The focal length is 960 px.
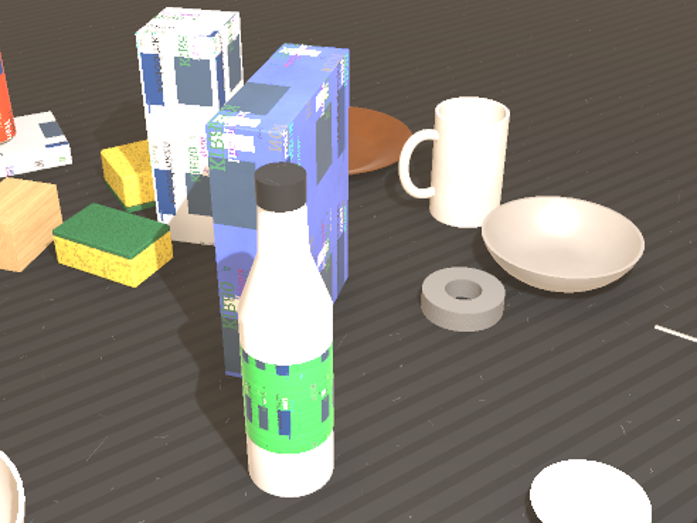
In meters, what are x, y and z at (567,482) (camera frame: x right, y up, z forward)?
(0.149, -0.151, 0.656)

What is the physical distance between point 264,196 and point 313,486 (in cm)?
22.0

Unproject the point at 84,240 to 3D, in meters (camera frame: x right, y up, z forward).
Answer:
(-0.238, 0.019, 0.862)

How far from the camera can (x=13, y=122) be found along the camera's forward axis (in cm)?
105.8

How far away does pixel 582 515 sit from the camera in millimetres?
635

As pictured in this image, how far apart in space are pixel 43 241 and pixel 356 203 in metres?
0.314

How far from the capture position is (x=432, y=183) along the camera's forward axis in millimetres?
961

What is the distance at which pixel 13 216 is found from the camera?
34.20 inches

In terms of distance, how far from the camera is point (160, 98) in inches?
33.51

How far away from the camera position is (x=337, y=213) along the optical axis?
0.807 meters

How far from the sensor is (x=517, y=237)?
918 mm

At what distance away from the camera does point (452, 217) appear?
3.129 feet
